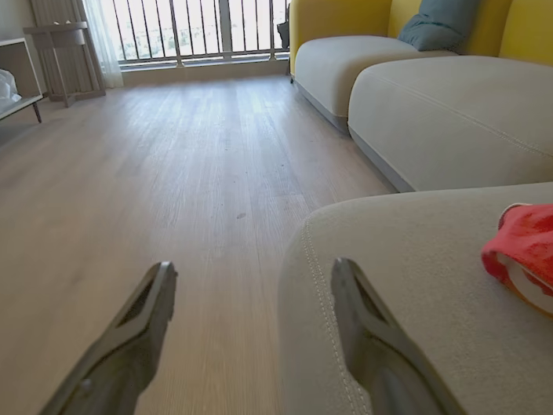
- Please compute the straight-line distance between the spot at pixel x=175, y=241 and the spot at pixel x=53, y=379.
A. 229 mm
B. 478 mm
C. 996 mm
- B
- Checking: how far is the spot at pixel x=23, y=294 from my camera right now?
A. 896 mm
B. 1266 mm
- A
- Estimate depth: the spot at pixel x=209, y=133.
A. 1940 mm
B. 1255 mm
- A
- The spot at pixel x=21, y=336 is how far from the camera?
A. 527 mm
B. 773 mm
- B
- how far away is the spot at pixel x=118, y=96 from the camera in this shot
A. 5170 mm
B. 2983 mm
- B
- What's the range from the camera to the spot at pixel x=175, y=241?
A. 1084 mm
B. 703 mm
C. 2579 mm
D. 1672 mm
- A
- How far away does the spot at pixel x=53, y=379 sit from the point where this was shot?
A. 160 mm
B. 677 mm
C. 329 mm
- B
